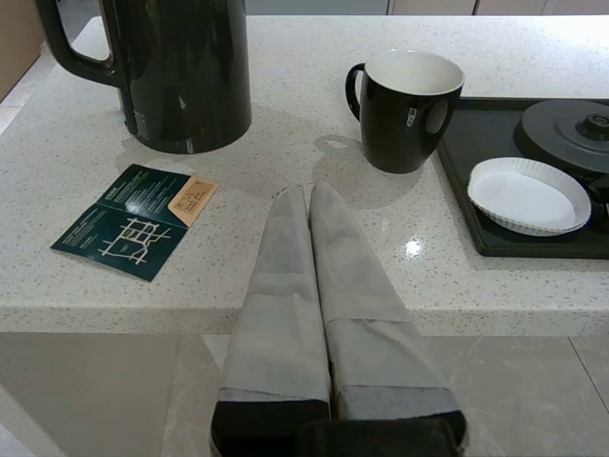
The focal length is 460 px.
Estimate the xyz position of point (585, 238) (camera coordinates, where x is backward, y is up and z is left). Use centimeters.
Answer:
(-41.8, -0.8, -24.5)

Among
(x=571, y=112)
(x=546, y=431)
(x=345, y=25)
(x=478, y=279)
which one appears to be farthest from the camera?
(x=546, y=431)

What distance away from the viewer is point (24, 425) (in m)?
0.493

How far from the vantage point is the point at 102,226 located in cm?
38.9

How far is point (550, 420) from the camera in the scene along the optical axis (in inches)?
44.59

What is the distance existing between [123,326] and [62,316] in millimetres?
48

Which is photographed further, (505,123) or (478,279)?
(505,123)

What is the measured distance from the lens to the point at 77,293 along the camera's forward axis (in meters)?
0.343

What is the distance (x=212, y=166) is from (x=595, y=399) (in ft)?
3.888

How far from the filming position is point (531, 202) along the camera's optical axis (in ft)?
1.463

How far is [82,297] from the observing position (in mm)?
340

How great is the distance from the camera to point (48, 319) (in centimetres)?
34.0

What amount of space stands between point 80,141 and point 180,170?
128 millimetres

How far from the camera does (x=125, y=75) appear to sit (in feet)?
1.412

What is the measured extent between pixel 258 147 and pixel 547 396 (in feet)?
3.502

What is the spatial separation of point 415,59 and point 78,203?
0.358 m

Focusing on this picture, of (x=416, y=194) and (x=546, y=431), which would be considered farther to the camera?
(x=546, y=431)

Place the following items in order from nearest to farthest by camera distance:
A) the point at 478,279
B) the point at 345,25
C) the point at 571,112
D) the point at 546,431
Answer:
the point at 478,279
the point at 571,112
the point at 345,25
the point at 546,431

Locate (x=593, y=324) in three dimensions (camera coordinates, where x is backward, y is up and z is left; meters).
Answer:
(-0.377, -0.076, -0.227)

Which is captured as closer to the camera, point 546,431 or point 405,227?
point 405,227

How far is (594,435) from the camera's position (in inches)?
44.06

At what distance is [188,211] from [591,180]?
0.392m

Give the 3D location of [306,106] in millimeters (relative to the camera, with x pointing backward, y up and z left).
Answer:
(-564, 151, 0)
